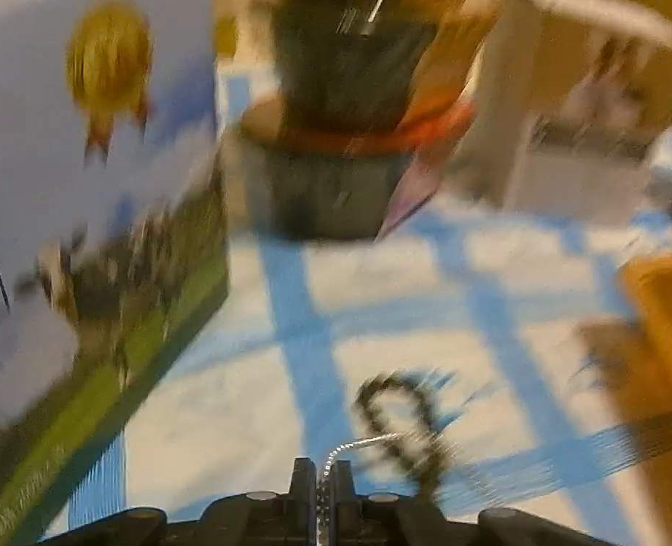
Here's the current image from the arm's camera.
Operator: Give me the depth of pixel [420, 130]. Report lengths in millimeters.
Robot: It's 365 mm away.
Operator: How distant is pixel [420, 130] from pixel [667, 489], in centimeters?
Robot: approx 28 cm
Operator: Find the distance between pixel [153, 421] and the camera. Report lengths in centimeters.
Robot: The depth is 25 cm.
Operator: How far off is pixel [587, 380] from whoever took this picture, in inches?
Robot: Estimated at 12 in.
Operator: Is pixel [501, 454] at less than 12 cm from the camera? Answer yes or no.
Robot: no
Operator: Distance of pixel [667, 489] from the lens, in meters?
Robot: Roughly 0.24 m from the viewpoint.
